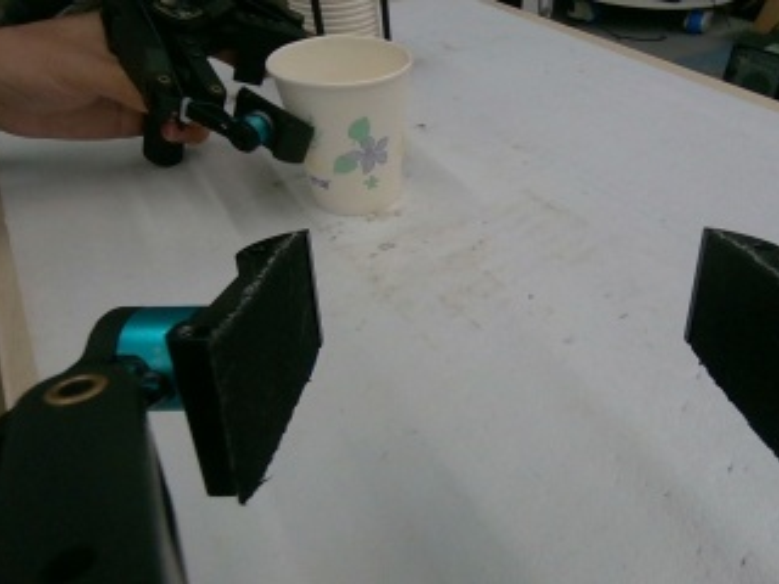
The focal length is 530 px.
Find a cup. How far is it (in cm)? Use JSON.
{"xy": [356, 159], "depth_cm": 28.1}
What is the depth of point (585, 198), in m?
0.324
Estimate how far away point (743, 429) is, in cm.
20.5
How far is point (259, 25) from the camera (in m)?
0.299
